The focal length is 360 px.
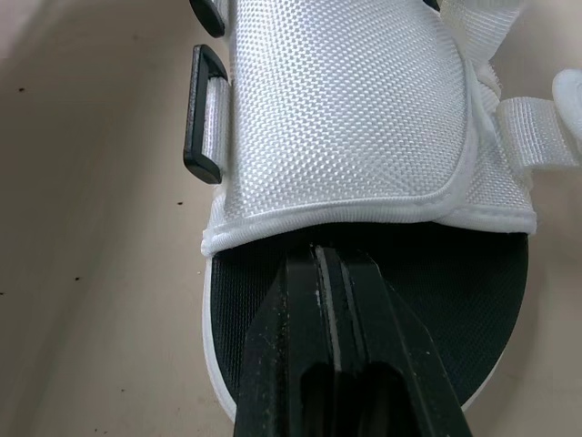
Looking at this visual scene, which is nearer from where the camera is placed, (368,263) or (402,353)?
(402,353)

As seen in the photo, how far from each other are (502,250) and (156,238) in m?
0.123

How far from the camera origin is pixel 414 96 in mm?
96

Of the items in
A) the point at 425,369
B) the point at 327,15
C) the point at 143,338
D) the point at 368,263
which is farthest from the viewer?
the point at 143,338

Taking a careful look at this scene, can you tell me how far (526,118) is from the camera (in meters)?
0.114

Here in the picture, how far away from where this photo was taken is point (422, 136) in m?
0.091

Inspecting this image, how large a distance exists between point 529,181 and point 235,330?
0.105 meters

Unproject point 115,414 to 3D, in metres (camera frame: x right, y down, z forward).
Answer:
(-0.055, 0.061, 0.109)

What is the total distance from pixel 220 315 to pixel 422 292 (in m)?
0.057

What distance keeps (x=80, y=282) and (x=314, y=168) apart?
0.101 meters

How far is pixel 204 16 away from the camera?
112 mm

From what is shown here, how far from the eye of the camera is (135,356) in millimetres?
117

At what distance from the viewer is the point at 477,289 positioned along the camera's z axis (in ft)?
0.339

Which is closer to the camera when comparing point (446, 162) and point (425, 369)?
point (425, 369)

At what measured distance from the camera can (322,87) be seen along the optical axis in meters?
0.091

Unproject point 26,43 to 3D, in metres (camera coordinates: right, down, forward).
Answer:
(-0.151, -0.100, 0.200)

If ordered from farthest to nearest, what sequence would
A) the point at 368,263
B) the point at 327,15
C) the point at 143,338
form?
the point at 143,338, the point at 327,15, the point at 368,263

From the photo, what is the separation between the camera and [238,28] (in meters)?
0.107

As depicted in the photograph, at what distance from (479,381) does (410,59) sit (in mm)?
91

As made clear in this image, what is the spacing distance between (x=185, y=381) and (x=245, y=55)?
10.3 cm

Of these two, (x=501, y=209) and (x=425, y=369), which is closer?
(x=425, y=369)

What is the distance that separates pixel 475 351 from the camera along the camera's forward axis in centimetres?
9.6

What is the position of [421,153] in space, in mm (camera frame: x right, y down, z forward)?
(33, -16, 89)
